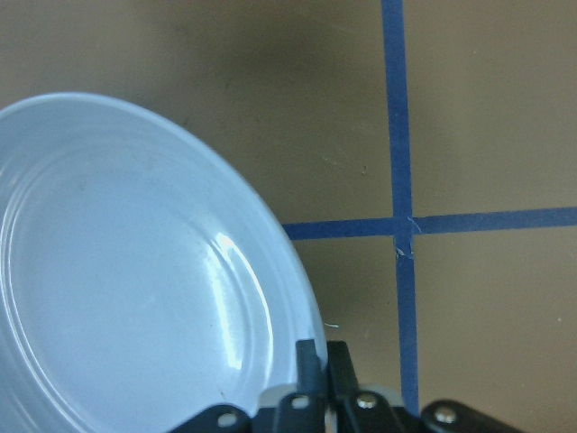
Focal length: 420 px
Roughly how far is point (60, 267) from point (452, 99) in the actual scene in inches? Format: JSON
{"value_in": 7.8}
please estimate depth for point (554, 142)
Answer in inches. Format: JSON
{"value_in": 8.1}
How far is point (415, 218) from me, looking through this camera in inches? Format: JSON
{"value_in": 8.9}
